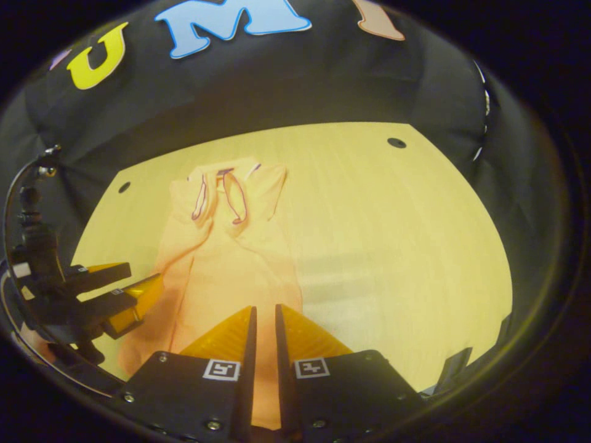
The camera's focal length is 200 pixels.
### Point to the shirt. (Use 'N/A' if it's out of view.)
<232, 259>

